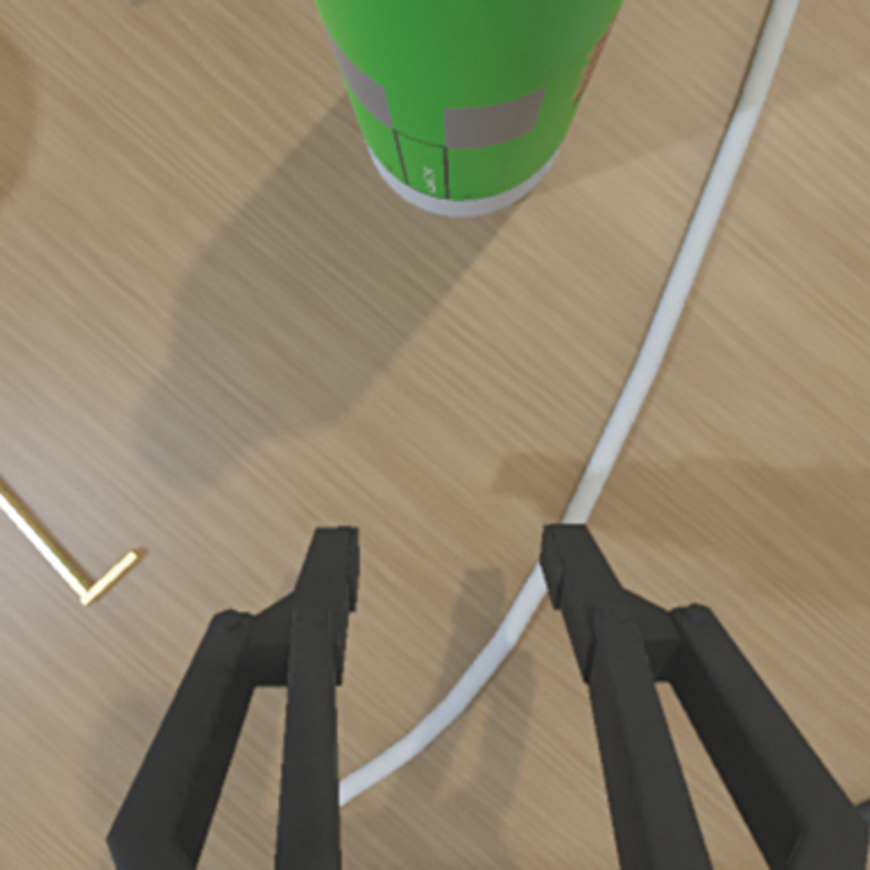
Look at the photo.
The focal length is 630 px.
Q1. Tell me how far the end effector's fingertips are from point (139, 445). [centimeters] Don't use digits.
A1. Eleven centimetres.

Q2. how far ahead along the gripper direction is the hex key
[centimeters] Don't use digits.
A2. Four centimetres.

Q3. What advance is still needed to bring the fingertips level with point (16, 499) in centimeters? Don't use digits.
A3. Five centimetres.

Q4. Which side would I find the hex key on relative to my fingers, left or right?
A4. Left.

